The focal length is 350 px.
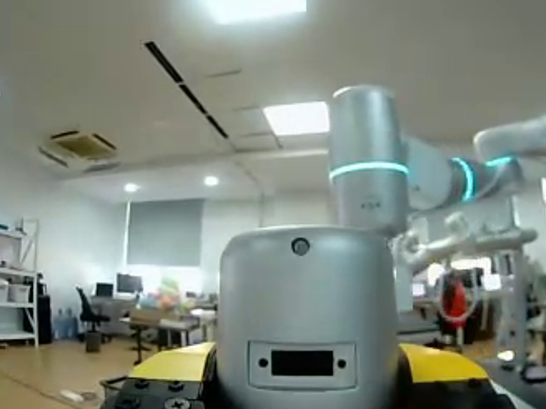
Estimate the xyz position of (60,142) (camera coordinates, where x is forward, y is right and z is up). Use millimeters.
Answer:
(3782, -2668, 746)

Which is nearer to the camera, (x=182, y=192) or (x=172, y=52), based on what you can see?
(x=172, y=52)

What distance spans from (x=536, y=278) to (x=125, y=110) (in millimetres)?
3929

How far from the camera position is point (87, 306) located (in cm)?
471.0

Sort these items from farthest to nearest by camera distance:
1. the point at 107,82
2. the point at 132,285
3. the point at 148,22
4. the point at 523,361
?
the point at 132,285
the point at 107,82
the point at 148,22
the point at 523,361

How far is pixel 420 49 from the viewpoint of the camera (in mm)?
2342

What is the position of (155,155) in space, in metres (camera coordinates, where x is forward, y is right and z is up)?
(4.412, -1.543, 0.628)

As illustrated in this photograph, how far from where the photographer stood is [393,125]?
1.367 feet

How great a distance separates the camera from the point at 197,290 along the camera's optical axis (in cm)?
504.3

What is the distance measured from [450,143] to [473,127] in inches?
18.48

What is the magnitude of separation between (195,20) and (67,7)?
94.4cm

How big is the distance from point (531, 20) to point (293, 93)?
83.91 inches

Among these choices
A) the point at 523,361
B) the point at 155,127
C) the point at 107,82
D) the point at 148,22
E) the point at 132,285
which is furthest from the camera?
the point at 132,285

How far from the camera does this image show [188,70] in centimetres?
269.5

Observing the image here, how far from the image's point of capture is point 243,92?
10.030 feet

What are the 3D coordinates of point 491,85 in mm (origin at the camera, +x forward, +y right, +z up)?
(2655, 1985, 1103)

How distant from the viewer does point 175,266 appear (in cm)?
524.7

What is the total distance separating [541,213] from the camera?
12.276 feet

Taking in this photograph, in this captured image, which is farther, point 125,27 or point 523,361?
point 125,27

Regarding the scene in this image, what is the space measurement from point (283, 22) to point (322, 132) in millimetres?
1735

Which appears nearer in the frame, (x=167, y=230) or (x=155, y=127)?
(x=155, y=127)

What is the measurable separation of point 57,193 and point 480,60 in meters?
5.610

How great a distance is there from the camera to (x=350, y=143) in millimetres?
412
